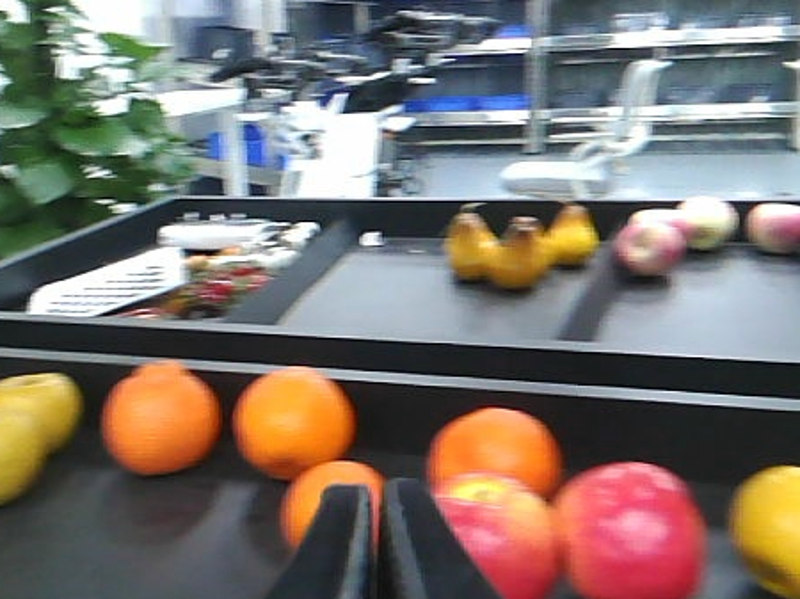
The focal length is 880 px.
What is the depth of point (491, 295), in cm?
121.7
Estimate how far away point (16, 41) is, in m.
2.334
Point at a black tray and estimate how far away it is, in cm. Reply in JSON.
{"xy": [742, 320], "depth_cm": 107.5}
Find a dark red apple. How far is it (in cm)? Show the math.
Pixel: (628, 519)
Opposite edges: (557, 539), (704, 539)
Apparent size = 704 - 557 = 147 px
Actual size ≈ 8.7 cm
Distance = focal length × actual size / apparent size = 880 × 8.7 / 147 = 52.1 cm
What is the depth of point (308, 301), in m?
1.237
